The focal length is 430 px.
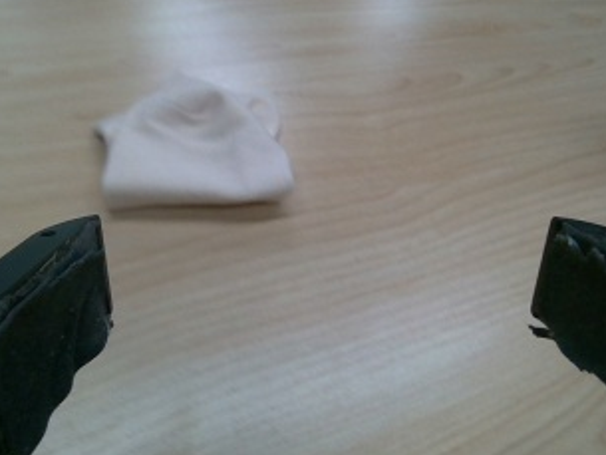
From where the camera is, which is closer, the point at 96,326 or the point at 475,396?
the point at 96,326

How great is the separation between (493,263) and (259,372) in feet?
0.39

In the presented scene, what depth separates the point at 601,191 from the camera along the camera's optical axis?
0.822 feet

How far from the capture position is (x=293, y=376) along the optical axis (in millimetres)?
154

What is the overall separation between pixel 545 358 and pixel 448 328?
0.127 ft

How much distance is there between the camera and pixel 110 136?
0.652 feet

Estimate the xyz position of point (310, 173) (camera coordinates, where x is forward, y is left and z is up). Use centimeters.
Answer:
(22.4, -0.4, 2.8)

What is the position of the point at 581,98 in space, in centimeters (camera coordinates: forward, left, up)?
(31.8, -19.8, 9.2)

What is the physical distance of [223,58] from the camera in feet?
0.93

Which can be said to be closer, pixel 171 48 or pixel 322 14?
pixel 171 48

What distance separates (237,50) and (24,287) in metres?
0.27

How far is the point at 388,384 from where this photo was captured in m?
0.16

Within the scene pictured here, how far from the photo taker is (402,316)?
177 millimetres

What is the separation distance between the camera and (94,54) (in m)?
0.27

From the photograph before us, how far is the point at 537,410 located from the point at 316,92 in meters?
0.20

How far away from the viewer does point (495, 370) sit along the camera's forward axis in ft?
0.55

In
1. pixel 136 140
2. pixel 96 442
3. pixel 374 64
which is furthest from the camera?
pixel 374 64

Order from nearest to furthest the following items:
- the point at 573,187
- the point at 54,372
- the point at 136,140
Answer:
the point at 54,372, the point at 136,140, the point at 573,187

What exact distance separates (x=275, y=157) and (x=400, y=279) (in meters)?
0.08

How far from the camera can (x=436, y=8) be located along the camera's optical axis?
15.26 inches

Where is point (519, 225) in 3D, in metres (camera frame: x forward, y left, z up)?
(0.222, -0.108, 0.001)

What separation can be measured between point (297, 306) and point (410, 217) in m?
0.08

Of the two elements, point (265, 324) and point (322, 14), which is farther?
point (322, 14)
